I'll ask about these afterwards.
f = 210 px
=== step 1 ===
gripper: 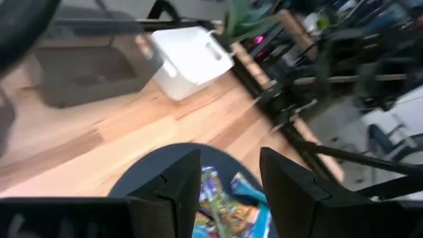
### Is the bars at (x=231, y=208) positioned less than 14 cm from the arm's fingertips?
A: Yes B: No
B

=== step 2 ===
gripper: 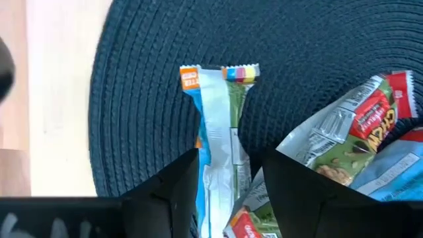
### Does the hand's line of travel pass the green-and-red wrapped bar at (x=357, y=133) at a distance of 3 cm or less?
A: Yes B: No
B

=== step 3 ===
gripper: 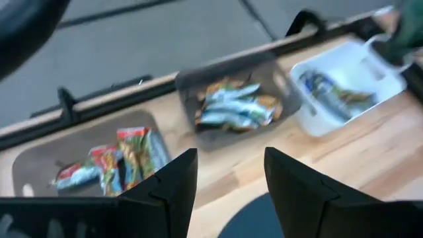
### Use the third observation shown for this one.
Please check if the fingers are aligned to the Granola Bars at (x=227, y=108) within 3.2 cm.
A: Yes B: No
B

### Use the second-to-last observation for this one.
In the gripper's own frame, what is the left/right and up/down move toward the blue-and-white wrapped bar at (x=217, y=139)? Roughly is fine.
left 1 cm / up 1 cm

